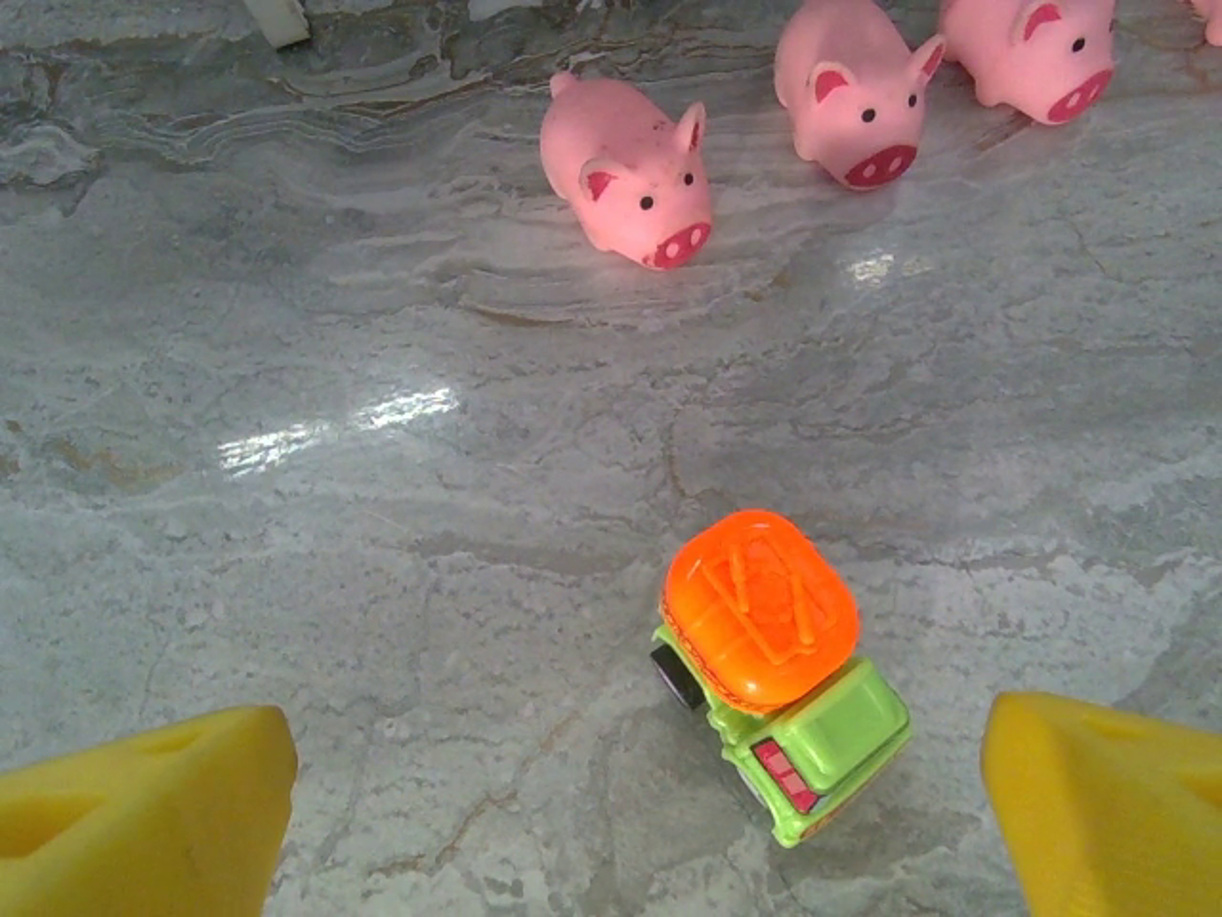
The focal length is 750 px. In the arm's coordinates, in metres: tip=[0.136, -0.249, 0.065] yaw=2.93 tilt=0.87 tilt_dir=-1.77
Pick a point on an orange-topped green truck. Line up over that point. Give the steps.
Orange-topped green truck: pixel (757, 635)
Going straight down, the gripper lands at: (634, 759)
Offset right in the picture ≈ 0.019 m
Offset up in the picture ≈ 0.016 m
Picture right, in the arm's axes = (cos(yaw), sin(yaw)) = (cos(2.93), sin(2.93)) = (-0.978, 0.210)
Picture up, in the arm's axes = (-sin(yaw), cos(yaw)) = (-0.210, -0.978)
Move = offset right * picture right + offset up * picture up = 0.019 * (-0.978, 0.210) + 0.016 * (-0.210, -0.978) = (-0.022, -0.012) m
New position = tip + move = (0.136, -0.249) + (-0.022, -0.012) = (0.114, -0.261) m
Distance to move = sqrt((-0.022)^2 + (-0.012)^2) = 0.025 m
Lined up before the move (within 0.02 m)? 0.025 >= 0.02, so no
